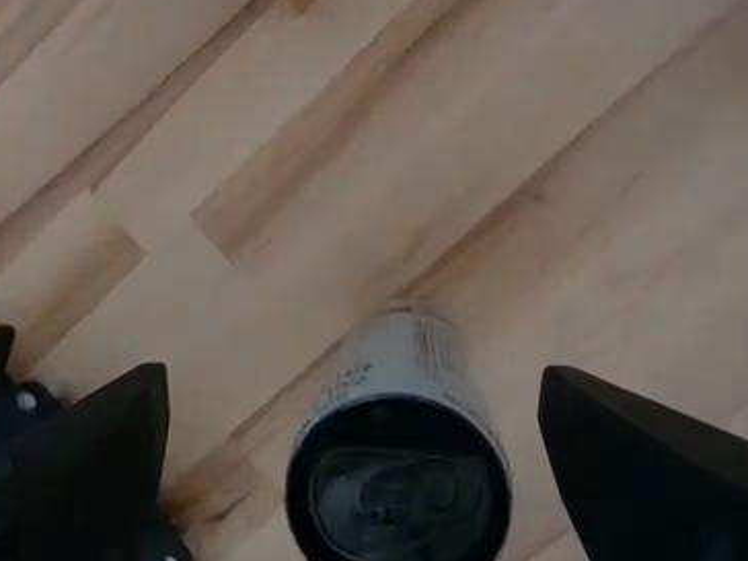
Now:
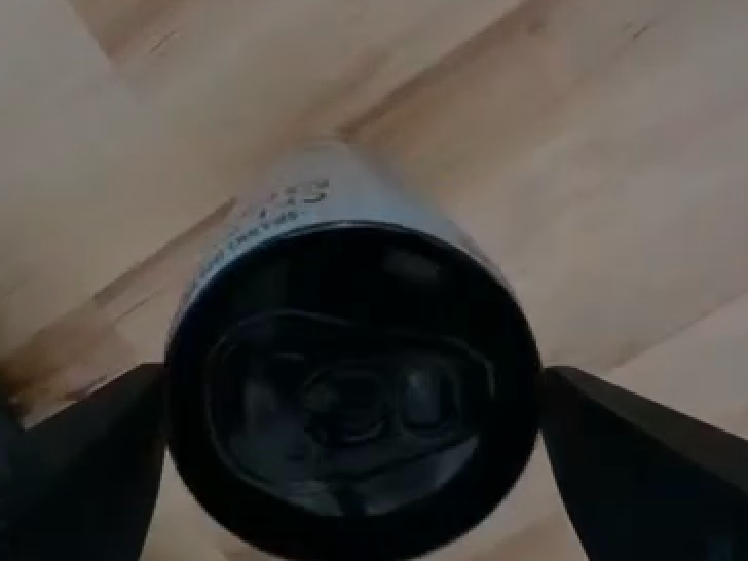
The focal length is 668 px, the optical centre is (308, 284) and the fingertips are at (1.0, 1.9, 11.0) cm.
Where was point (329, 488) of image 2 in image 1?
[394, 556]
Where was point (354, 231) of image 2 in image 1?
[385, 400]
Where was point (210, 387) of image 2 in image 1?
[313, 496]
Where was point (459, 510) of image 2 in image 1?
[471, 560]
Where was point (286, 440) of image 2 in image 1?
[363, 527]
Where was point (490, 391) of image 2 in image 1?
[482, 485]
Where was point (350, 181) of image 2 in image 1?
[386, 361]
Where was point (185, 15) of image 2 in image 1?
[278, 224]
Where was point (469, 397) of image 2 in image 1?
[470, 490]
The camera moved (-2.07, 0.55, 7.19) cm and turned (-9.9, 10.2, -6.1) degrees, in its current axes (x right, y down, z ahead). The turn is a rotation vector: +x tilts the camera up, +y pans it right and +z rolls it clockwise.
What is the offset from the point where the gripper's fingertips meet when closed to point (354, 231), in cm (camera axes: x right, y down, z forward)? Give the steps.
Match in image 1: (385, 400)
Lens distortion: small
Without the rotation = (385, 400) rotated by (9.9, -10.2, 6.1) degrees = (259, 284)
Disparity in x = 259 − 354 = -95 px
Pixels from centre = 259 − 308 = -49 px
Depth = (focal length × move right − pixels from centre × move ahead) / disparity = (668 × (-2.07) − (-49) × 7.19) / (-95) = (-1382.76 − (-352.31)) / (-95) = -1030.45 / (-95) = 10.8 cm
Right of the camera = (x − centre x) × depth / focal length = (354 − 308) × 10.8 / 668 = 0.7 cm
Down from the camera = (y − centre y) × depth / focal length = (231 − 284) × 10.8 / 668 = -0.9 cm
From the fingertips = (right, down, depth) − fingertips = (0.7, -0.9, 10.8) − (1.0, 1.9, 11.0) = (-0.3, -2.8, -0.2) cm
Between the fingers? no
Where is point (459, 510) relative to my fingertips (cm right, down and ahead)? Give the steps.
Match in image 1: (471, 560)
Lens distortion: small
Without the rotation = (471, 560) rotated by (9.9, -10.2, 6.1) degrees = (322, 436)
Disparity in x = 322 − 459 = -137 px
Pixels from centre = 322 − 308 = 14 px
Depth = (focal length × move right − pixels from centre × move ahead) / disparity = (668 × (-2.07) − 14 × 7.19) / (-137) = (-1382.76 − 100.66) / (-137) = -1483.42 / (-137) = 10.8 cm
Right of the camera = (x − centre x) × depth / focal length = (459 − 308) × 10.8 / 668 = 2.4 cm
Down from the camera = (y − centre y) × depth / focal length = (510 − 284) × 10.8 / 668 = 3.7 cm
From the fingertips = (right, down, depth) − fingertips = (2.4, 3.7, 10.8) − (1.0, 1.9, 11.0) = (1.4, 1.8, -0.2) cm
Between the fingers? maybe
